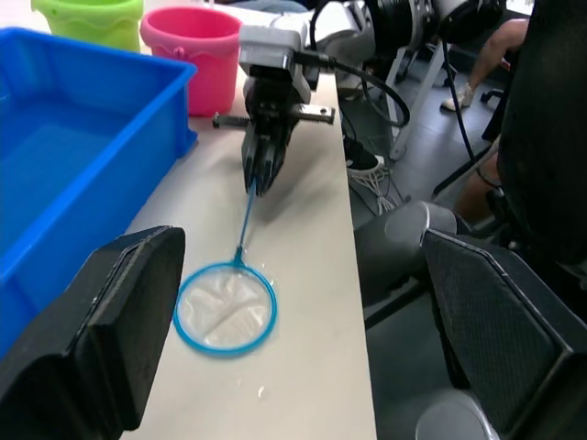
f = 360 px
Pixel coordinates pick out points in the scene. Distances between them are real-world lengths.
The Euclidean distance from pixel (459, 278) to pixel (327, 242) measures 24cm.
In this image, the depth of pixel (348, 422) is roughly 22cm.
Measured from the camera, the farther of pixel (327, 242) and pixel (176, 21) is pixel (176, 21).
The z-distance from the camera to pixel (14, 321) is 19cm.
Measured from the camera, pixel (258, 44) is 28cm away.
As the crow flies, pixel (367, 239) to pixel (176, 21) is 37cm.
From where the picture was taken, pixel (459, 278) is about 8cm away.
